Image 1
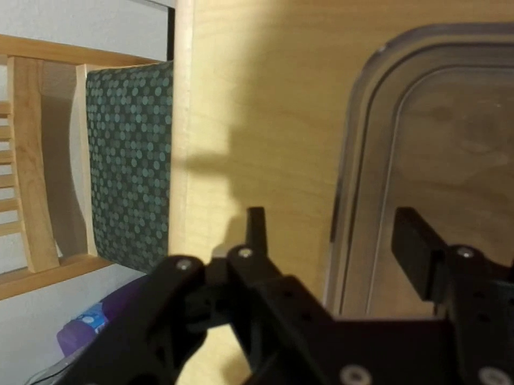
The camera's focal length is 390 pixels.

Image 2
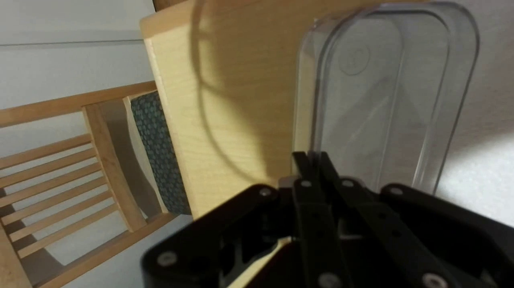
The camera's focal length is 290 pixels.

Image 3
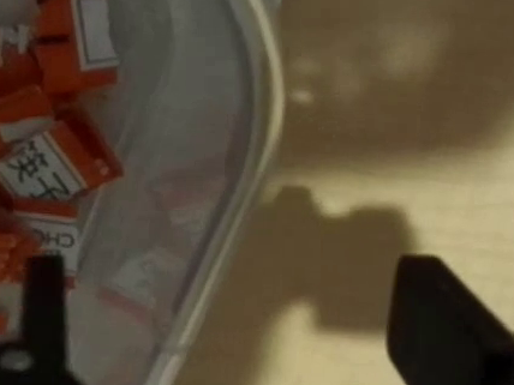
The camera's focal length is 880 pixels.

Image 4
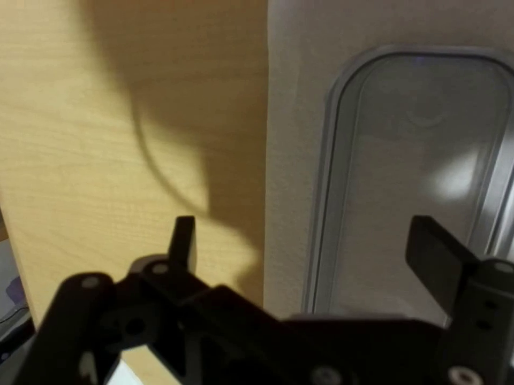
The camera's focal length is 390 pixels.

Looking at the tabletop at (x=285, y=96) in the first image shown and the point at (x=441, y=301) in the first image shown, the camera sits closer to the point at (x=441, y=301) in the first image shown.
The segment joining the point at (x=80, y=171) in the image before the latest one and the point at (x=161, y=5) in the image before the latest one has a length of 5 cm.
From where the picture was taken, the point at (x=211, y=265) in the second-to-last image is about 25 cm away.
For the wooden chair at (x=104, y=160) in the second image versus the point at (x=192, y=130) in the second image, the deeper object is the wooden chair at (x=104, y=160) in the second image.
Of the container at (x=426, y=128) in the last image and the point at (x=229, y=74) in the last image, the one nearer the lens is the container at (x=426, y=128) in the last image.
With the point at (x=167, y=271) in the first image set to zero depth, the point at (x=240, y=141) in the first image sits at 11 cm.
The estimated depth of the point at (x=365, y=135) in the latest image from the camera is 22 cm.
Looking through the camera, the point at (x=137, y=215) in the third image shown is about 24 cm away.
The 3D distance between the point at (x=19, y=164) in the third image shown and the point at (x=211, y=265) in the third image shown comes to 6 cm.
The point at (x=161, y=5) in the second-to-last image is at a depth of 22 cm.
